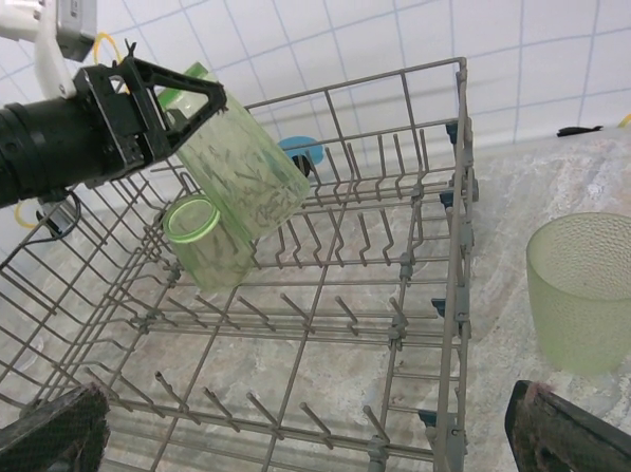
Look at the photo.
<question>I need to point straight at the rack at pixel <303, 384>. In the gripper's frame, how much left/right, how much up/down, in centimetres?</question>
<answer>0.2 right and 22.2 down</answer>
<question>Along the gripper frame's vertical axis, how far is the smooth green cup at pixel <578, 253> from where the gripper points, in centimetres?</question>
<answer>6.2 down</answer>
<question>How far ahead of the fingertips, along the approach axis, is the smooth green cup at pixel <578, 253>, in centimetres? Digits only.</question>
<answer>21.1</answer>
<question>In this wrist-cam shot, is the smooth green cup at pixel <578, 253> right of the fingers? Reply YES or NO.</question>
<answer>YES</answer>
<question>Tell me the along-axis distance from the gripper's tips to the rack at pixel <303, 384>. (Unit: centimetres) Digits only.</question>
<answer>24.0</answer>
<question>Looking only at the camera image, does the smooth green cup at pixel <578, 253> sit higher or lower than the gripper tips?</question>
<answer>higher</answer>
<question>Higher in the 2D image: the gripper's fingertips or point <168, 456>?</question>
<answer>the gripper's fingertips</answer>
